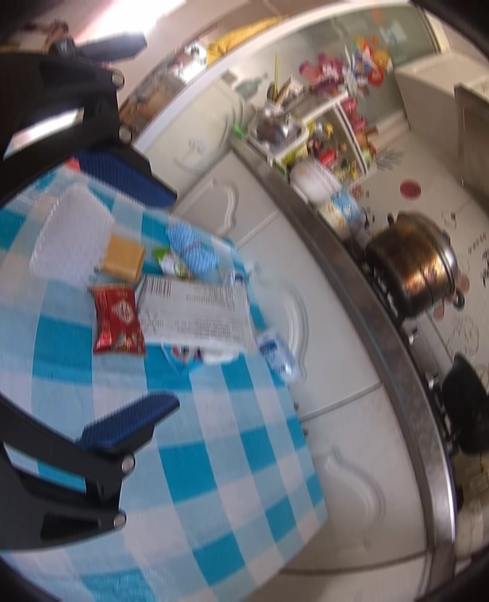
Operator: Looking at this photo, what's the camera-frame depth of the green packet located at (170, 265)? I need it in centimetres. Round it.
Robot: 29cm
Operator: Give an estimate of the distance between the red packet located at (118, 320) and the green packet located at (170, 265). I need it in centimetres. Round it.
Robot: 12cm
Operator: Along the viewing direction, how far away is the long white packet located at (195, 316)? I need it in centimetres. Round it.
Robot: 25cm
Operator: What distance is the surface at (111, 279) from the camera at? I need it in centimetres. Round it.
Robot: 23cm
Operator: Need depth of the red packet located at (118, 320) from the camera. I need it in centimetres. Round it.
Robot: 19cm
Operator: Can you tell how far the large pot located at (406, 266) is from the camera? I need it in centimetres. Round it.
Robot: 43cm
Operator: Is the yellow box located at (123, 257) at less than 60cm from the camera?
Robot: yes
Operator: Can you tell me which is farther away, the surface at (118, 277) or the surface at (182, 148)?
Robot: the surface at (182, 148)
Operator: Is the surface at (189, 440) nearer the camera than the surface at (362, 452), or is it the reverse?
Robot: the surface at (189, 440)
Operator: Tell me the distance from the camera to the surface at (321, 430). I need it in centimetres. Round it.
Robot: 34cm
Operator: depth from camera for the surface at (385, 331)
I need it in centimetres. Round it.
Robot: 29cm
